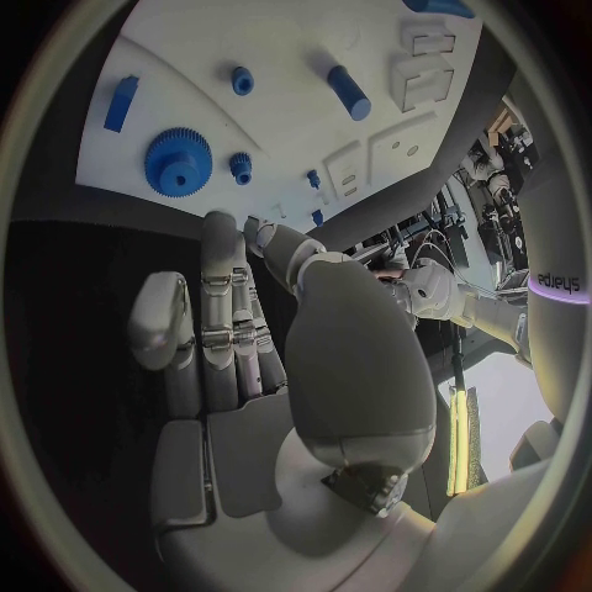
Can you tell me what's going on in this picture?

A grey robotic hand is seen close up from a wrist camera, reaching towards a pale board with several parts on it, with more robotic equipment in the background.

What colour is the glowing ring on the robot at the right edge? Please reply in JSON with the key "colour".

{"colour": "purple"}

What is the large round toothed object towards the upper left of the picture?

It is a blue gear.

Distance from the big blue gear at (178, 162) to the much smaller gear at (241, 164)? Tell me briefly.

approx 6.0 centimeters

